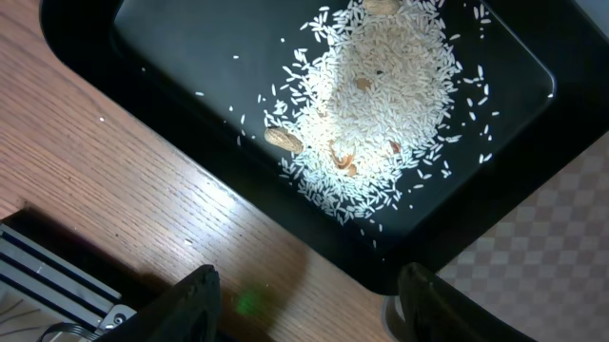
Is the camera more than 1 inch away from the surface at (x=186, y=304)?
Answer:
Yes.
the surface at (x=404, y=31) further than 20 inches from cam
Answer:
No.
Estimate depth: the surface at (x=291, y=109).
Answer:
Roughly 8.1 inches.
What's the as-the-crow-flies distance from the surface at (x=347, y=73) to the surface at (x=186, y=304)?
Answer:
Roughly 6.4 inches.
